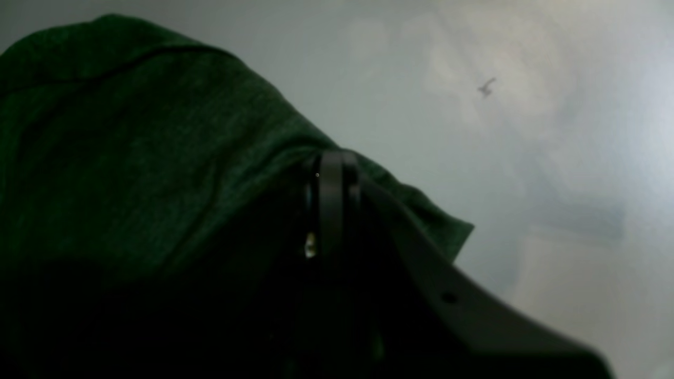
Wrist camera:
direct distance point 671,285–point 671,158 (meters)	0.038
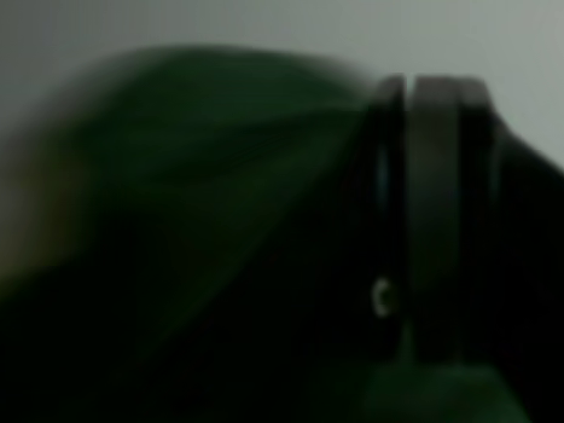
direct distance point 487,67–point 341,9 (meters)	0.056
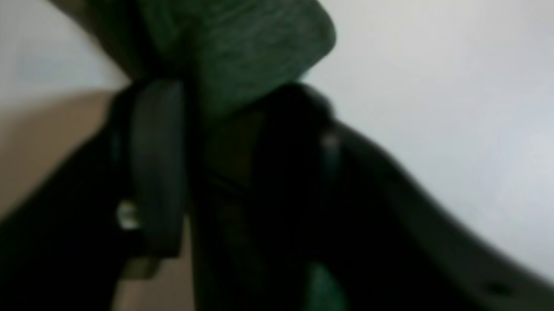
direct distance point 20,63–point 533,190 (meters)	0.151
